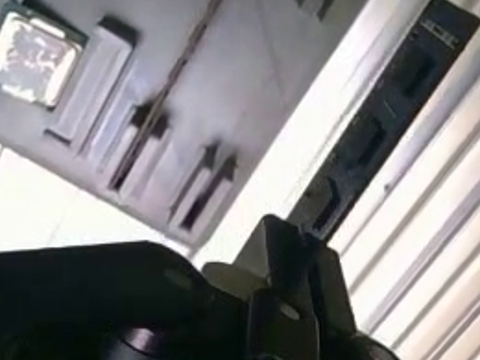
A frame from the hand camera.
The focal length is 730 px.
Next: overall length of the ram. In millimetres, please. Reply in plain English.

I make the ram about 52 mm.

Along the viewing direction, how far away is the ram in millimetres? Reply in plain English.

That's 144 mm.

